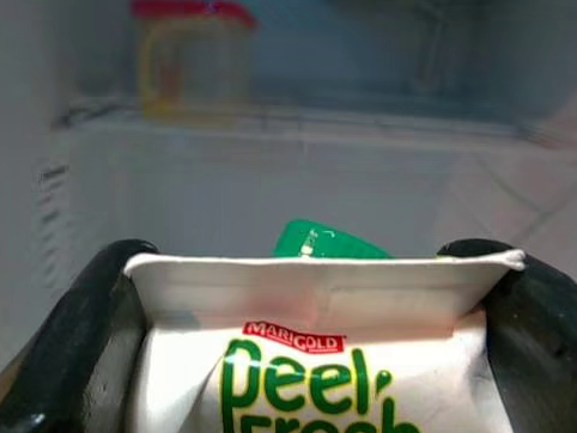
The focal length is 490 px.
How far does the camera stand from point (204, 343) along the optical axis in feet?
0.237

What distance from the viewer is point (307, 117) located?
37.0 cm

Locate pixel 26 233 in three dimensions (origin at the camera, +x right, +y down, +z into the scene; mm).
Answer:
(-145, 9, 256)

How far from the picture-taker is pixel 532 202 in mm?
364

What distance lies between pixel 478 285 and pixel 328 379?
28mm

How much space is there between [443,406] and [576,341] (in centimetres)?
2.0

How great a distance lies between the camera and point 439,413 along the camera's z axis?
7.0 cm

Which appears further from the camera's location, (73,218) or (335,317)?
(73,218)

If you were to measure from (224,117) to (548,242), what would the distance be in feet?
0.800

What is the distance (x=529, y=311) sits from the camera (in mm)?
71

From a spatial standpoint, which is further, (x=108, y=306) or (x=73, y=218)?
(x=73, y=218)

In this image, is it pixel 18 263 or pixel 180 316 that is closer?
pixel 180 316

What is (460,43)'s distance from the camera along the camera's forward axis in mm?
493

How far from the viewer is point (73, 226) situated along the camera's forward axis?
1.031ft

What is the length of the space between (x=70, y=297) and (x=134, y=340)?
0.46 inches

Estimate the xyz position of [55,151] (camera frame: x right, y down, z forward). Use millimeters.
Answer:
(-139, -39, 277)

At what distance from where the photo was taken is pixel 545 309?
6.8cm

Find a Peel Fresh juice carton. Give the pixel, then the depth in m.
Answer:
(323,386), 0.068 m
